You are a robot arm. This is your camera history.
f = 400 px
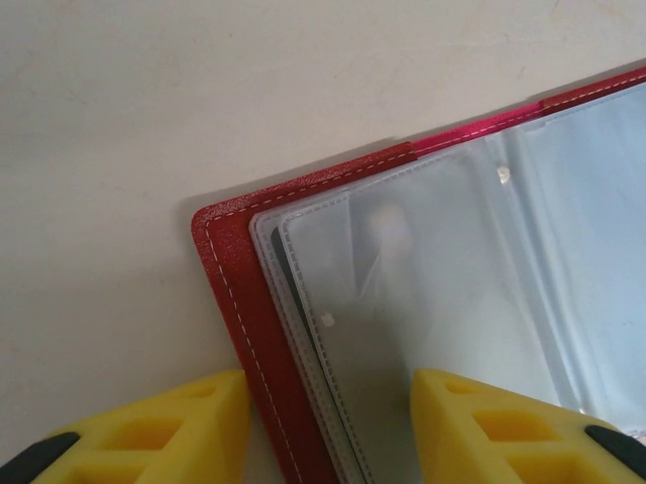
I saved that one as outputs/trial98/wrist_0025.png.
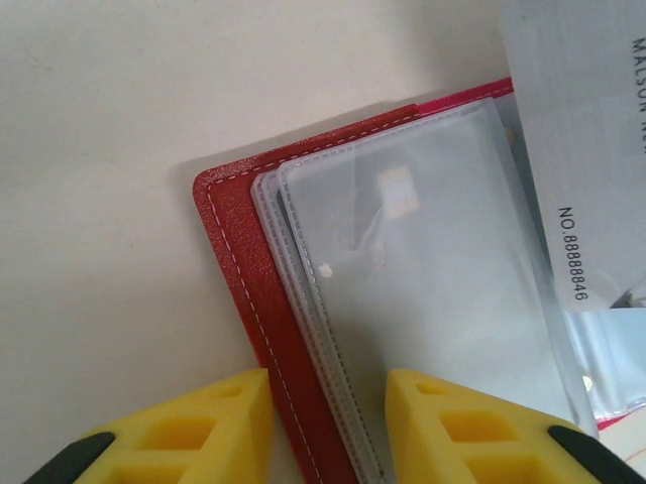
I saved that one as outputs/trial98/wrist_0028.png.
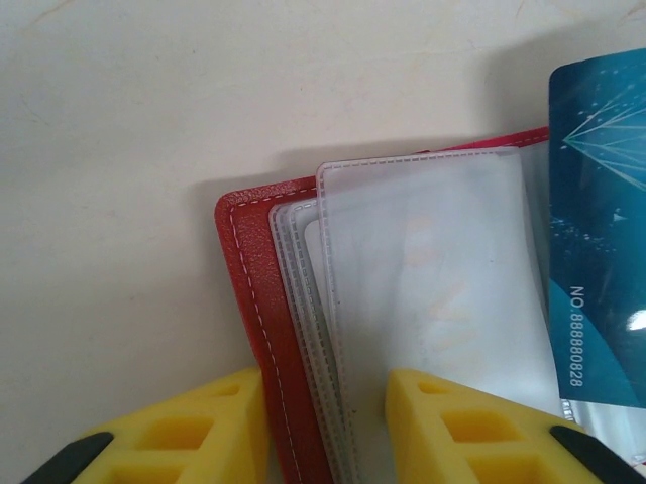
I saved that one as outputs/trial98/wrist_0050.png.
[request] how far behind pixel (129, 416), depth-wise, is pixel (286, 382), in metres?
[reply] It's 0.023 m deeper.
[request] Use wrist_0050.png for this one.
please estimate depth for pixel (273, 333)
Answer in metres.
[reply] Depth: 0.091 m.
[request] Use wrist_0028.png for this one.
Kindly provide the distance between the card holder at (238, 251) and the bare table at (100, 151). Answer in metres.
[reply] Roughly 0.039 m in a straight line.
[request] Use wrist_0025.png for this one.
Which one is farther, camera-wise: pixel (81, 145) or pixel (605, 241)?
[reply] I'd go with pixel (605, 241).
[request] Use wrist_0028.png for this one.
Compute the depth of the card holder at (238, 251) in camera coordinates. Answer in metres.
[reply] Close to 0.095 m.
